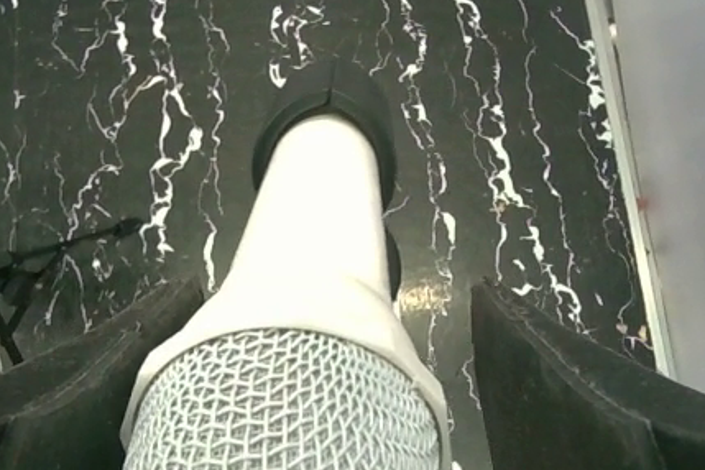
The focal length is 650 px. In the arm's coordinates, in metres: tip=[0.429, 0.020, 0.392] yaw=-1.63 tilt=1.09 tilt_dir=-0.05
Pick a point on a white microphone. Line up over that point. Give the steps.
White microphone: at (288, 456)
Spot straight below the gripper: (345, 338)
Error right in the picture ≈ -0.004 m
Error up in the picture ≈ -0.026 m
Picture right, in the arm's axes = (cos(yaw), sin(yaw)) = (cos(-1.63), sin(-1.63)) = (-0.059, -0.998)
Picture up, in the arm's axes = (-sin(yaw), cos(yaw)) = (0.998, -0.059)
Move = error right * picture right + error up * picture up = -0.004 * (-0.059, -0.998) + (-0.026) * (0.998, -0.059) = (-0.026, 0.006) m
Target = tip + move = (0.429, 0.020) + (-0.026, 0.006) = (0.403, 0.026) m
Distance to move = sqrt((-0.026)^2 + 0.006^2) = 0.027 m
Lined up to begin with (within 0.02 m)? 0.027 >= 0.02, so no
